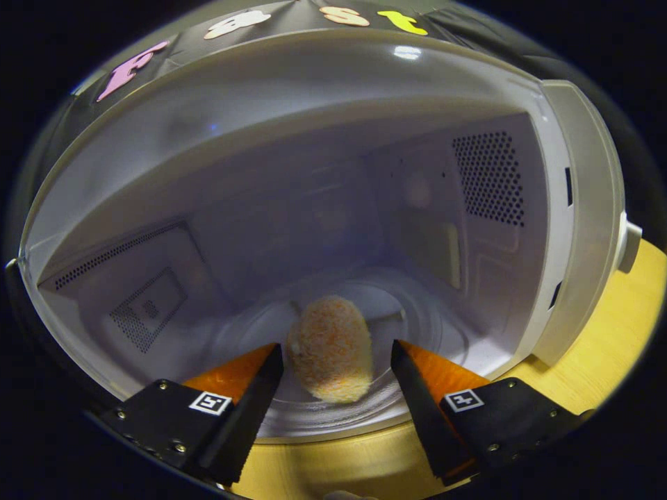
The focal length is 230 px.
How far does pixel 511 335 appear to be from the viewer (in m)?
0.107

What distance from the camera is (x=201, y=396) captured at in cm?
6.0

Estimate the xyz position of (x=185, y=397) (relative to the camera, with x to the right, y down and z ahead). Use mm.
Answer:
(-61, 68, 56)

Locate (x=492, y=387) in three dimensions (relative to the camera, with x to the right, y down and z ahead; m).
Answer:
(0.068, 0.066, 0.059)

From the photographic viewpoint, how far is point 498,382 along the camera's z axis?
0.060 m

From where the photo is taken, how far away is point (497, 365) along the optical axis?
0.346 ft

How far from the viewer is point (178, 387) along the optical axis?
0.202ft

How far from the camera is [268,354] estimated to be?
12.2cm

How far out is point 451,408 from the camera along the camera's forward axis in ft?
0.175

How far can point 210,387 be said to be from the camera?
0.247 feet

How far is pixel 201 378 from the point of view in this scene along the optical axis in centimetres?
8.2
